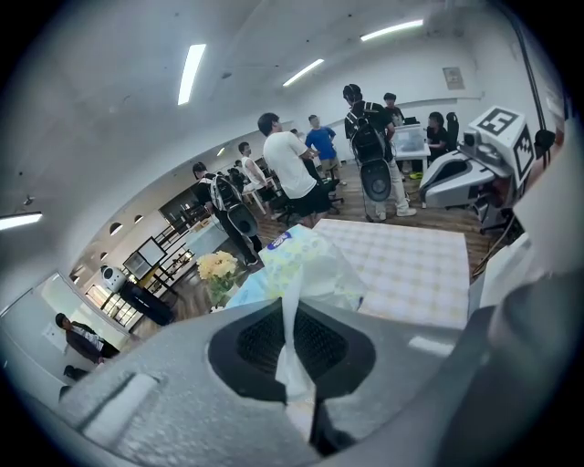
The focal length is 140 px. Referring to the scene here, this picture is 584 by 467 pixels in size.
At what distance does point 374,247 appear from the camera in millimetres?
564

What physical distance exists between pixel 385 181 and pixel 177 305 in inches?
151.47

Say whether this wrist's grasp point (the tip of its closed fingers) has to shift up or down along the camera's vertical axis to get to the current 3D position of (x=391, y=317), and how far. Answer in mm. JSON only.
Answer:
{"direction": "down", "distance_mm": 213}

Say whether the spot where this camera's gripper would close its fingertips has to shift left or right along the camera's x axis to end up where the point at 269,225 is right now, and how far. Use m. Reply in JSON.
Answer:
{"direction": "left", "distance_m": 0.446}

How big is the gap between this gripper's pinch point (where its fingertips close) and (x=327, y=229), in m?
0.743

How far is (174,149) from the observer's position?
2200 mm

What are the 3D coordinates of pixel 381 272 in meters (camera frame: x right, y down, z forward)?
(0.352, 0.157, 0.461)

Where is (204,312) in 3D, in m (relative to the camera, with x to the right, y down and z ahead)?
(-1.248, 1.190, 1.665)

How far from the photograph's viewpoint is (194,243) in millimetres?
1965

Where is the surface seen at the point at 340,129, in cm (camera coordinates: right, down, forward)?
(170.2, -344.5, 384.7)

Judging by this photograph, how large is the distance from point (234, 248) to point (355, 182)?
10.326 ft

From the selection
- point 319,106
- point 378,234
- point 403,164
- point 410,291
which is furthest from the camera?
point 319,106

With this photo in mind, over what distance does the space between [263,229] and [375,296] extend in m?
2.678

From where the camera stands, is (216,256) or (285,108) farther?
(285,108)

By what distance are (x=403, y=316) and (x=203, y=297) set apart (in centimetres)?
256.3

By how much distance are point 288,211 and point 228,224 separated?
128.7 centimetres

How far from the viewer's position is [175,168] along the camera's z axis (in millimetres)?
2342

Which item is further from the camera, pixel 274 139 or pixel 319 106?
pixel 319 106

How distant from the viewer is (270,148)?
118.3 cm

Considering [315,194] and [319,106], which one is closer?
[315,194]

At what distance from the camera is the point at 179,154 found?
2298 mm

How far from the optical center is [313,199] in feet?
4.674

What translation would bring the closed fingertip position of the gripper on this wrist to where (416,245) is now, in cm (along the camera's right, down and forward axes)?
(52.6, 0.7, 35.1)

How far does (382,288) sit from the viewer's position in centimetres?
41.2

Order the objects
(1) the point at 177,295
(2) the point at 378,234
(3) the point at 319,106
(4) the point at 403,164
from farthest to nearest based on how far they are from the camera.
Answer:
(3) the point at 319,106 > (4) the point at 403,164 > (1) the point at 177,295 > (2) the point at 378,234

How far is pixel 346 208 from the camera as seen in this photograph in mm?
2342

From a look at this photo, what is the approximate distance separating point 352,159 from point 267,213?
3645mm
